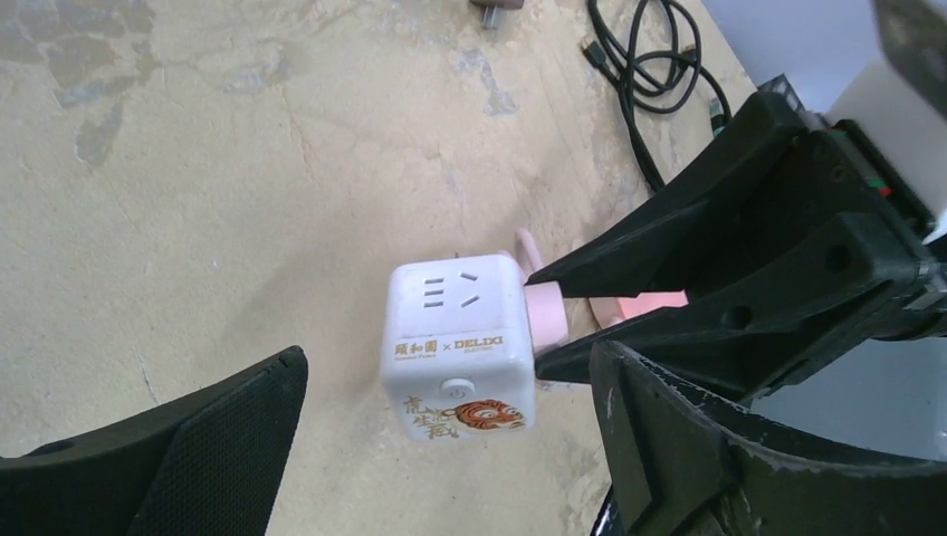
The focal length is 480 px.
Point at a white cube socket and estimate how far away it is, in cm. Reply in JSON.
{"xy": [458, 380], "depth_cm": 17.2}
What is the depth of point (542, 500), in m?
0.316
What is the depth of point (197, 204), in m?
0.238
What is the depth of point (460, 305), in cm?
18.3
